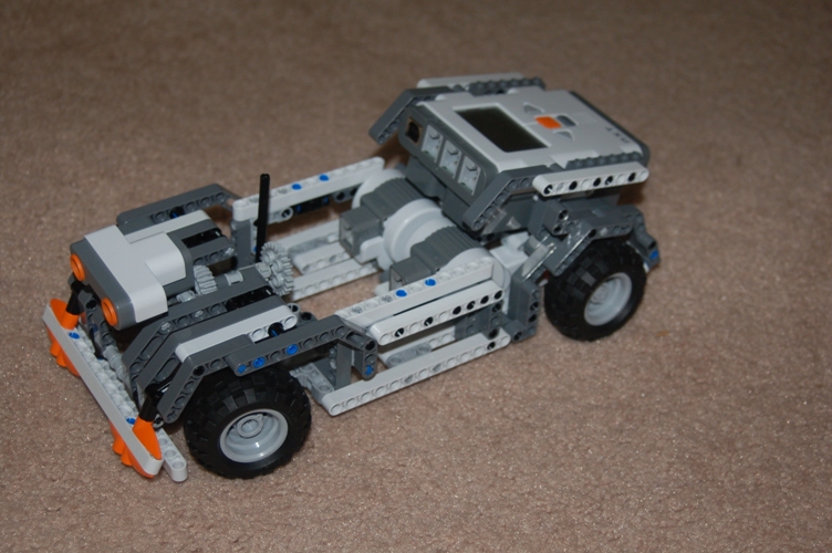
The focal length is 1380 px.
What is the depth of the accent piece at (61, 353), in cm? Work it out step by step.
Edge pixels: (47, 328), (79, 376)
Real size: about 2.7 cm
Apparent size = sqrt((79 - 47)^2 + (376 - 328)^2) = 58 px
Depth = focal length * real size / apparent size = 1380 * 2.7 / 58 = 64.2 cm
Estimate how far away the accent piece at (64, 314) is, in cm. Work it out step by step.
Edge pixels: (50, 300), (76, 326)
Real size: about 1.7 cm
Apparent size = sqrt((76 - 50)^2 + (326 - 300)^2) = 37 px
Depth = focal length * real size / apparent size = 1380 * 1.7 / 37 = 63.4 cm
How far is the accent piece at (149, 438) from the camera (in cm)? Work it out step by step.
Edge pixels: (139, 417), (152, 456)
Real size: about 1.8 cm
Apparent size = sqrt((152 - 139)^2 + (456 - 417)^2) = 41 px
Depth = focal length * real size / apparent size = 1380 * 1.8 / 41 = 60.6 cm
